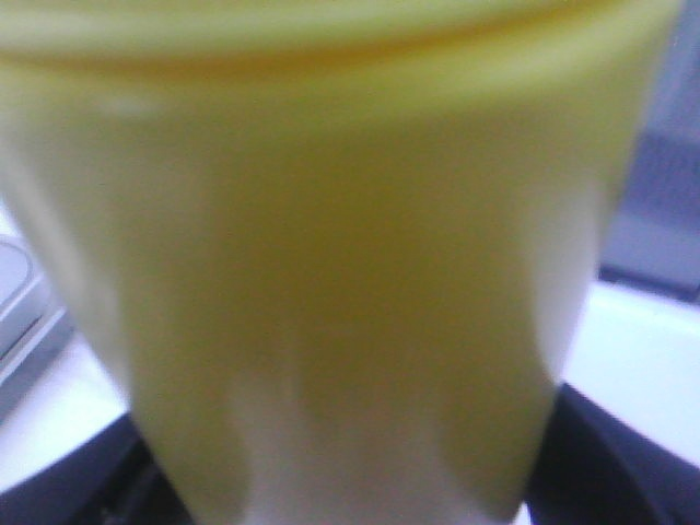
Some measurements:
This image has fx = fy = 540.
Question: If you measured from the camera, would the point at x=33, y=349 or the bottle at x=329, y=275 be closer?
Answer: bottle at x=329, y=275

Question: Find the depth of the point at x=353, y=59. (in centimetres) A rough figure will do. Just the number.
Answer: 13

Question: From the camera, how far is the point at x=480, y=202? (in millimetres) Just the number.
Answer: 119

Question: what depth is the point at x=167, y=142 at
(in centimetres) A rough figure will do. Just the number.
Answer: 8

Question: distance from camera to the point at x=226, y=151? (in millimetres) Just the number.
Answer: 80

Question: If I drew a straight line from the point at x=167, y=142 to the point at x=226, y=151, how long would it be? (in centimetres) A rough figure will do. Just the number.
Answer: 1

